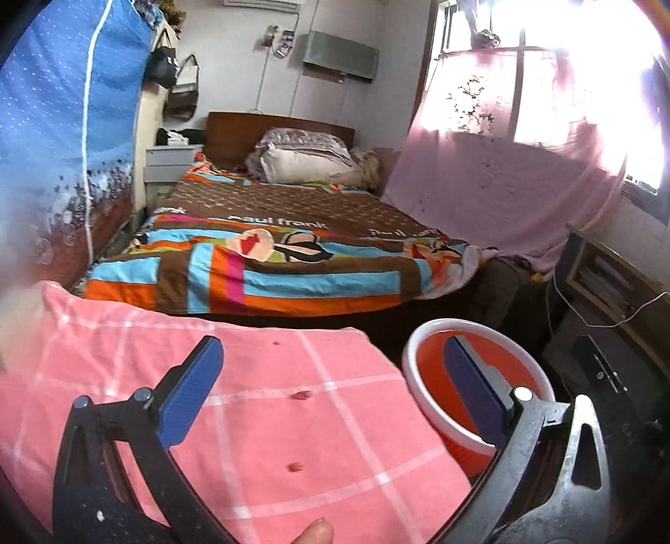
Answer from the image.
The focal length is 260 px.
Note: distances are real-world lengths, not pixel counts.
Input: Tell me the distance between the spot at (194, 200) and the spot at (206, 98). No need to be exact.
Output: approx 1.5 m
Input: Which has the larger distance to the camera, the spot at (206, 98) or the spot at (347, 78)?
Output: The spot at (347, 78) is further.
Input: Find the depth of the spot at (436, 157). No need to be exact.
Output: Somewhere near 1.4 m.
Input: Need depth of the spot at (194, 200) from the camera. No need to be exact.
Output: 1.0 m.
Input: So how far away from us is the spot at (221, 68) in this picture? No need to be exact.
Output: Somewhere near 1.7 m.
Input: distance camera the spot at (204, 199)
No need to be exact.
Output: That's 1.1 m.
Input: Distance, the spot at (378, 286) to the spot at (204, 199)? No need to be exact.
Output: roughly 0.9 m
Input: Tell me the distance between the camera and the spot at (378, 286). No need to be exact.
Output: The spot at (378, 286) sits about 0.6 m away.
